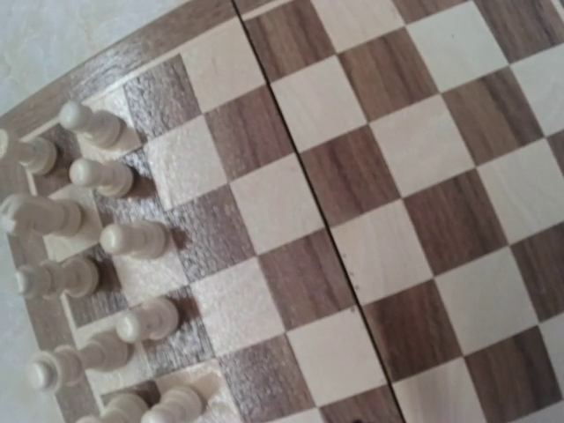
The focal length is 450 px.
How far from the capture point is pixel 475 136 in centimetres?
15.6

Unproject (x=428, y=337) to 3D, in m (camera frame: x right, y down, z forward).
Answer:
(0.054, 0.045, 0.154)

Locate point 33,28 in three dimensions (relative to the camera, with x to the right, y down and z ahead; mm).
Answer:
(-145, -109, 236)

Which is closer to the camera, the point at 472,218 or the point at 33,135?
the point at 472,218

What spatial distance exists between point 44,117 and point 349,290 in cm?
16.0

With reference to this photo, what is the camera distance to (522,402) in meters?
0.144

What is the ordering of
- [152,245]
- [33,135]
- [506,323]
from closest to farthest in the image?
[506,323] → [152,245] → [33,135]

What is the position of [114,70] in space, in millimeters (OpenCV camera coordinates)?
(-74, -63, 191)

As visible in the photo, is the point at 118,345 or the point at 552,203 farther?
the point at 118,345

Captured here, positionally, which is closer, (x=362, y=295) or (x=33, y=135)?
(x=362, y=295)

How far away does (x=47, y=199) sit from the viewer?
0.560ft

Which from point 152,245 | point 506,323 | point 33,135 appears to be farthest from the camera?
point 33,135

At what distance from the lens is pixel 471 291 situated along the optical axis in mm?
152

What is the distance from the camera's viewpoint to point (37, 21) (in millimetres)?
236

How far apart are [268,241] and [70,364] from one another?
0.084 meters

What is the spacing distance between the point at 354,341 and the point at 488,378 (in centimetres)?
5.1

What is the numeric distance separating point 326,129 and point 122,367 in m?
0.129

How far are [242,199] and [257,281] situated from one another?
32mm

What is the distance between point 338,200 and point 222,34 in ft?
0.279

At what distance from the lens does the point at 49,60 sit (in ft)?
0.757

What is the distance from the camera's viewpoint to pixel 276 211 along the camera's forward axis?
16.9cm

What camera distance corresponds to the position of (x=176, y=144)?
0.592 ft

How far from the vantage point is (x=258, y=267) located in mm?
169
